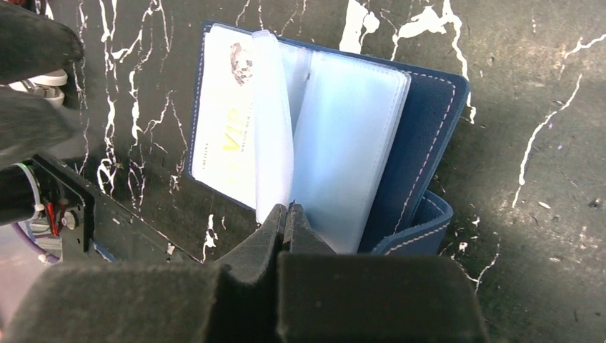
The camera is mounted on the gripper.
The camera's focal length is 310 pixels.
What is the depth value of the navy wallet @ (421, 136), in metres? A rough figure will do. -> 0.11 m
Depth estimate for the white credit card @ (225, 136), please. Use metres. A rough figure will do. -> 0.18 m
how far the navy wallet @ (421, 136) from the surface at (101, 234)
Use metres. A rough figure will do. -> 0.33 m
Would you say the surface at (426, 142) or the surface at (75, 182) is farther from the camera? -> The surface at (75, 182)
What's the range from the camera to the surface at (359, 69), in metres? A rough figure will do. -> 0.12 m
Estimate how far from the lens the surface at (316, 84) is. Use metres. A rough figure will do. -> 0.13 m
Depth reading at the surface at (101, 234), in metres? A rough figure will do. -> 0.31 m
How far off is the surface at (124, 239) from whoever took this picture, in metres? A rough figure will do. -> 0.29 m
